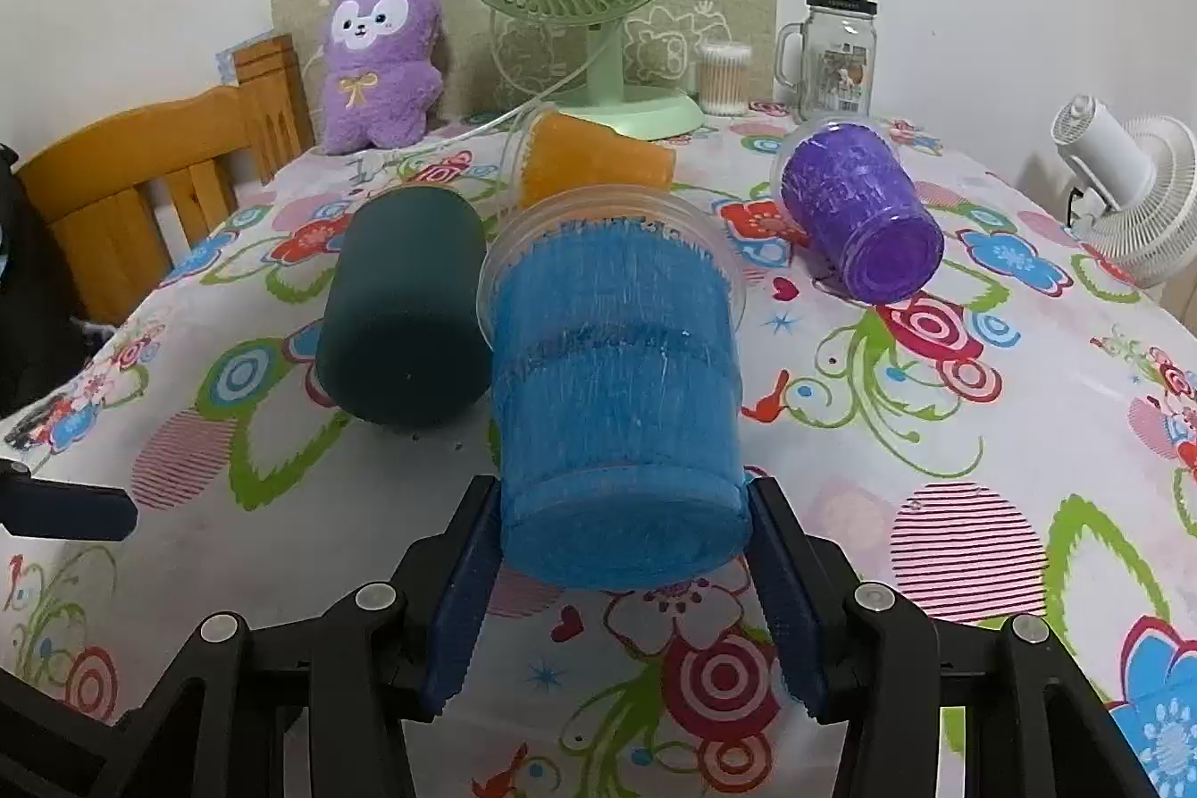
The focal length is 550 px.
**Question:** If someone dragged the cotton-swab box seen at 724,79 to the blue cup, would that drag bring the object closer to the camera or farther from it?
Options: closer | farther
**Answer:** closer

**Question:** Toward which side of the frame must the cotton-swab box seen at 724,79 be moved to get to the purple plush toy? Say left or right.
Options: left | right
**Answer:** left

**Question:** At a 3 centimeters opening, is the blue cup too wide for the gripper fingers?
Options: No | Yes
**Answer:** Yes

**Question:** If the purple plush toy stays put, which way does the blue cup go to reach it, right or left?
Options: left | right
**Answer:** left

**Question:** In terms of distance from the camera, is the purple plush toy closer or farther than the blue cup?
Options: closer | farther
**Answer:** farther

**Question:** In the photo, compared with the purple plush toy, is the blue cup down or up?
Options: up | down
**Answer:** down

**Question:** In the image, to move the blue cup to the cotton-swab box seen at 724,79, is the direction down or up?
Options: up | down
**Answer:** up

